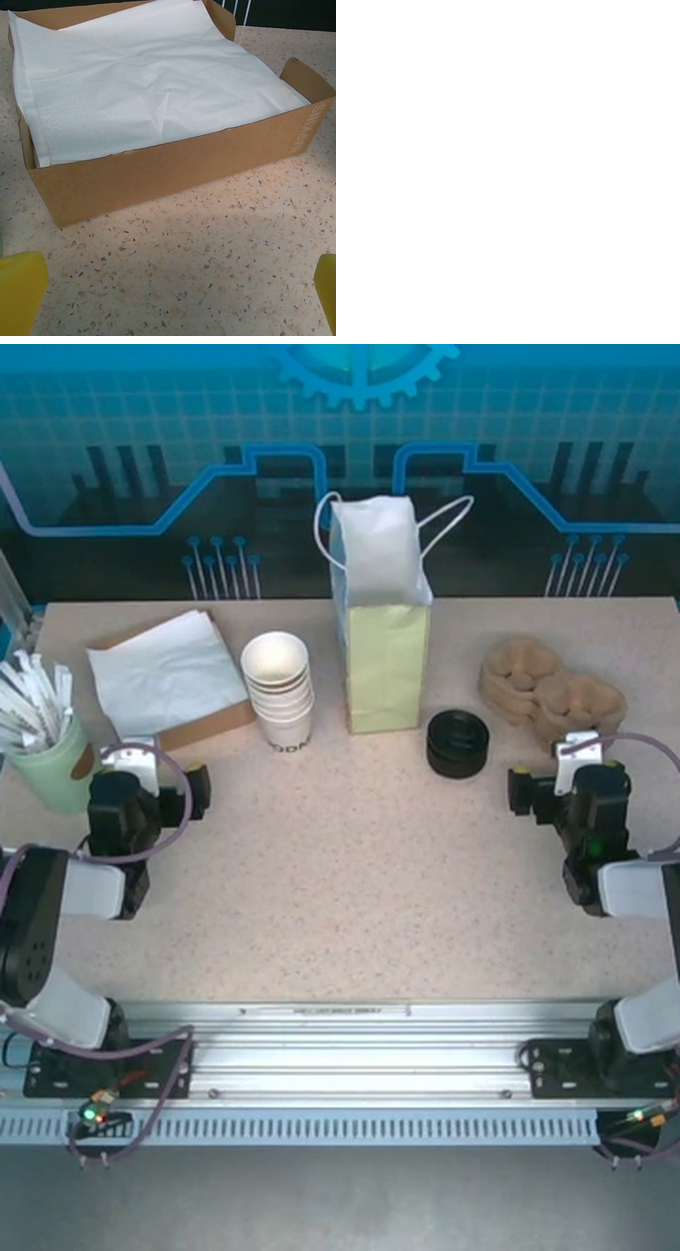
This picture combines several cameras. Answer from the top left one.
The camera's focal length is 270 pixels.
distance from the napkin box located at x=163, y=161 to the surface at x=234, y=322 is roughly 0.097 metres
Between the surface at x=284, y=27 and the surface at x=213, y=114, the more distant from the lens is the surface at x=284, y=27.
The camera sees the napkin box located at x=163, y=161 at a depth of 0.166 metres.
The surface at x=101, y=44 lies at roughly 0.266 metres from the camera.
The 3D distance between the surface at x=163, y=84 and the surface at x=213, y=114 comes to 0.053 metres.
Seen from the camera, the surface at x=234, y=322 lies at a depth of 0.145 metres.
The z-distance from the camera to the surface at x=158, y=278 is 0.159 metres.
